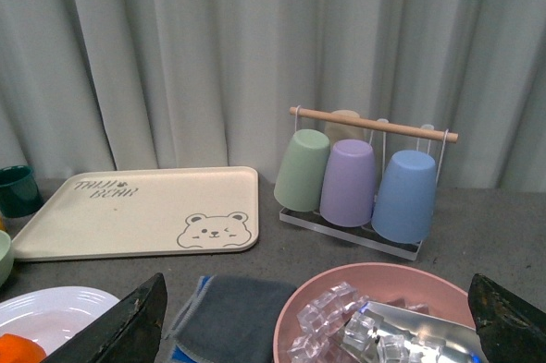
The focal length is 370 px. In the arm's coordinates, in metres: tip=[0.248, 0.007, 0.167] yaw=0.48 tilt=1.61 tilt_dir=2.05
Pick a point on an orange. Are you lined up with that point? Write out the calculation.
Orange: at (11, 355)
Spot straight below the gripper: below the picture
Gap right in the picture ≈ -0.262 m
Gap up in the picture ≈ 0.151 m
Picture right, in the arm's axes = (cos(yaw), sin(yaw)) = (cos(0.48), sin(0.48)) = (0.887, 0.462)
Picture up, in the arm's axes = (-sin(yaw), cos(yaw)) = (-0.462, 0.887)
Move = gap right · picture right + gap up · picture up = -0.262 · (0.887, 0.462) + 0.151 · (-0.462, 0.887) = (-0.302, 0.013) m
Target = tip + move = (0.248, 0.007) + (-0.302, 0.013) = (-0.054, 0.020) m
Distance to move = √((-0.302)² + 0.013²) = 0.302 m
Lined up (within 0.02 m)? 0.302 ≥ 0.02, so no
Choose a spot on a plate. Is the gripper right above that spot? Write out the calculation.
Plate: at (48, 316)
Spot straight below the gripper: below the picture
Gap right in the picture ≈ -0.287 m
Gap up in the picture ≈ 0.234 m
Picture right, in the arm's axes = (cos(yaw), sin(yaw)) = (cos(0.48), sin(0.48)) = (0.887, 0.462)
Picture up, in the arm's axes = (-sin(yaw), cos(yaw)) = (-0.462, 0.887)
Move = gap right · picture right + gap up · picture up = -0.287 · (0.887, 0.462) + 0.234 · (-0.462, 0.887) = (-0.363, 0.075) m
Target = tip + move = (0.248, 0.007) + (-0.363, 0.075) = (-0.115, 0.082) m
Distance to move = √((-0.363)² + 0.075²) = 0.371 m
Lined up (within 0.02 m)? 0.371 ≥ 0.02, so no
